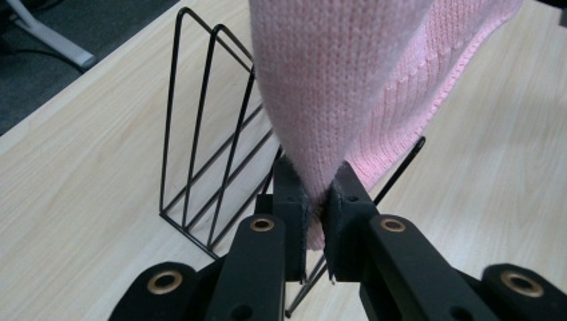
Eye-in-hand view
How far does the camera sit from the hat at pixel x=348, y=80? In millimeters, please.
Roughly 66 millimeters.
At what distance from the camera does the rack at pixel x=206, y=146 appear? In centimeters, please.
Around 33.5 centimeters.
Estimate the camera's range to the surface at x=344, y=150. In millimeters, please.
Depth: 83 millimeters.
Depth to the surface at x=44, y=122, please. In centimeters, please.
Close to 34.3 centimeters.
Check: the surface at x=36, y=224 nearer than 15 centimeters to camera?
No.
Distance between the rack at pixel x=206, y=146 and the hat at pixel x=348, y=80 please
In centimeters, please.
Best guess: 28.8 centimeters.
